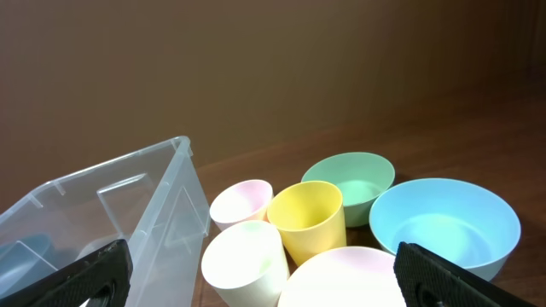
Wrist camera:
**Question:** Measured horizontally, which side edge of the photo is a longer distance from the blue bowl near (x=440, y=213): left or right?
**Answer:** left

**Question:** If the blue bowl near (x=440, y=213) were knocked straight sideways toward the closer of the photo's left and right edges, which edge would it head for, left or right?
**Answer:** right

